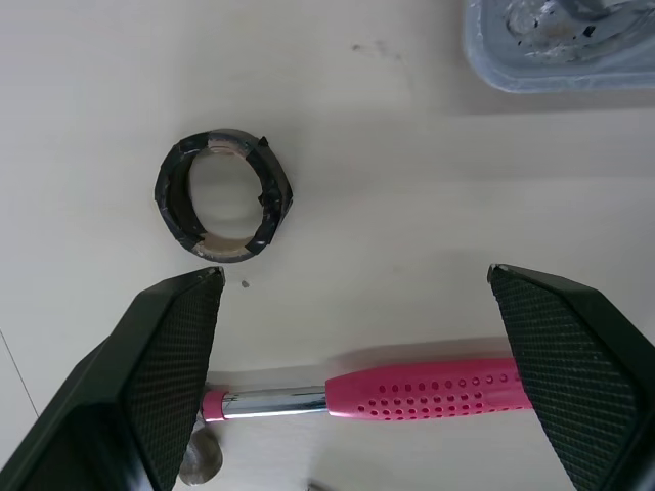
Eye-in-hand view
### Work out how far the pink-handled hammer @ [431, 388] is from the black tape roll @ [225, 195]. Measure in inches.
4.2 in

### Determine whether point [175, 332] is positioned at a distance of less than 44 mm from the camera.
No

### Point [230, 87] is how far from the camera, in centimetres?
13.2 cm

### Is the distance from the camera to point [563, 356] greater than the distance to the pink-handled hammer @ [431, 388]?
No

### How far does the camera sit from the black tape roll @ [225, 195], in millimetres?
144 mm

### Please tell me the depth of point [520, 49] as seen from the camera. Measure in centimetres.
10.4 cm

